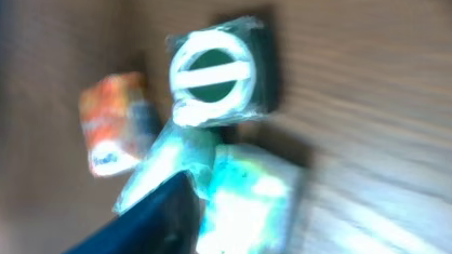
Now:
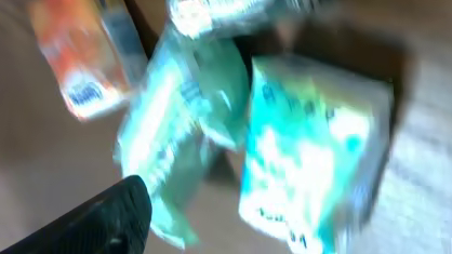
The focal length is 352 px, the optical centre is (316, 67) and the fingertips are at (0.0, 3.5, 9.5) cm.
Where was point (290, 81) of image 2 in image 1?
[244, 159]
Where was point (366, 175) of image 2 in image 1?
[283, 227]
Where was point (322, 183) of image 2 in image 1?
[257, 227]
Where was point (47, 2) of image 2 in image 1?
[96, 94]
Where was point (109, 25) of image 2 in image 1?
[132, 113]
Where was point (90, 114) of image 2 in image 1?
[105, 173]
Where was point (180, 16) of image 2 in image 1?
[178, 115]
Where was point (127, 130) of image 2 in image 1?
[130, 185]
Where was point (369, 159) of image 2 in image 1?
[286, 215]
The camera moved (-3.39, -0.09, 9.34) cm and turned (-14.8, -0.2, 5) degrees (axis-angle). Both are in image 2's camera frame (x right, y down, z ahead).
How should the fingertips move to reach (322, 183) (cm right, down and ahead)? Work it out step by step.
Same point in image 1: (257, 227)
Lens distortion: small
Corrected for the turn = (257, 227) rotated by (14.8, 0.2, -5) degrees = (272, 131)
Disparity in y = 131 - 183 = -52 px
Pixels from centre = 131 - 67 = 64 px
Depth = (focal length * move down - pixels from centre * move ahead) / disparity = (352 * (-0.09) - 64 * 9.34) / (-52) = (-31.68 - 597.76) / (-52) = -629.44 / (-52) = 12.1 cm
Right of the camera = (x - centre x) * depth / focal length = (322 - 316) * 12.1 / 352 = 0.2 cm
Down from the camera = (y - centre y) * depth / focal length = (183 - 67) * 12.1 / 352 = 4.0 cm
Offset = (right, down, depth) - fingertips = (0.2, 4.0, 12.1) - (0.0, 3.5, 9.5) = (0.2, 0.5, 2.6) cm
Between the fingers? no
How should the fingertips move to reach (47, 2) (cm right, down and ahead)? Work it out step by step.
Same point in image 1: (96, 94)
Lens distortion: small
Corrected for the turn = (96, 94) rotated by (14.8, 0.2, -5) degrees = (95, 22)
Disparity in x = 95 - 47 = 48 px
Pixels from centre = 95 - 316 = -221 px
Depth = (focal length * move right - pixels from centre * move ahead) / disparity = (352 * (-3.39) - (-221) * 9.34) / 48 = (-1193.28 - (-2064.14)) / 48 = 870.86 / 48 = 18.1 cm
Right of the camera ~ -14.1 cm
Down from the camera ~ -3.4 cm
Offset = (right, down, depth) - fingertips = (-14.1, -3.4, 18.1) - (0.0, 3.5, 9.5) = (-14.1, -6.9, 8.6) cm
Between the fingers? no
